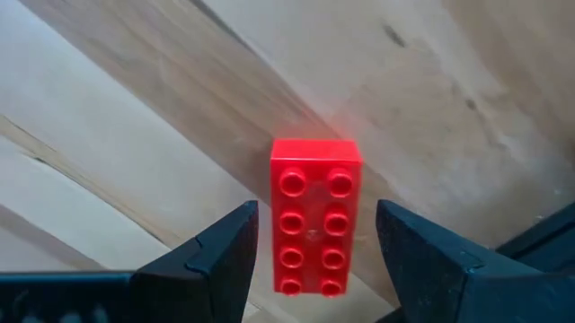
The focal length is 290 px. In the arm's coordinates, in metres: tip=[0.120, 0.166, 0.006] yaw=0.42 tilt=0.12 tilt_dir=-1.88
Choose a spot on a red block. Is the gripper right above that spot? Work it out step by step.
Red block: pixel (314, 228)
Going straight down, the gripper lands at: (321, 212)
Error right in the image ≈ -0.002 m
Error up in the image ≈ -0.005 m
Image right, in the arm's axes = (cos(yaw), sin(yaw)) = (cos(0.42), sin(0.42)) = (0.913, 0.408)
Image up, in the arm's axes = (-sin(yaw), cos(yaw)) = (-0.408, 0.913)
Move = error right × image right + error up × image up = -0.002 × (0.913, 0.408) + (-0.005) × (-0.408, 0.913) = (0.000, -0.005) m
Target = tip + move = (0.120, 0.166) + (0.000, -0.005) = (0.120, 0.161) m
Distance to move = √(0.000² + (-0.005)²) = 0.005 m
Lined up (within 0.02 m)? 0.005 < 0.02, so yes
